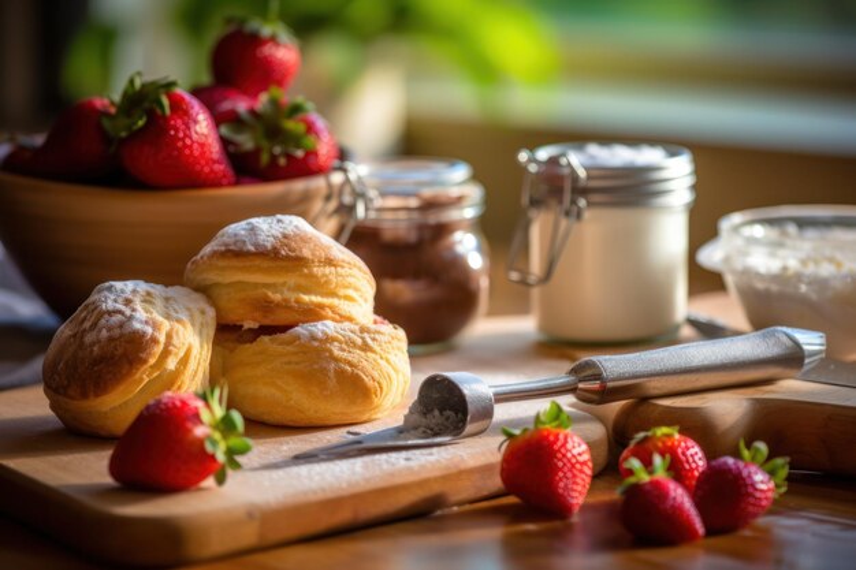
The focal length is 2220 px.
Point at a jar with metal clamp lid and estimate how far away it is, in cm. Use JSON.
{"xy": [605, 239], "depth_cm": 105.0}
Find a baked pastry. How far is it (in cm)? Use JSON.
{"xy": [313, 372], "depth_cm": 88.9}
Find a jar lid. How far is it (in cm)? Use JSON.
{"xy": [625, 171], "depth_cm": 104.4}
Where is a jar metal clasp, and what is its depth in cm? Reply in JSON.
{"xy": [542, 204], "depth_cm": 106.4}
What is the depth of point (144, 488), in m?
0.82
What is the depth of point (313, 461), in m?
0.85
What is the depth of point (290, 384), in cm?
89.2
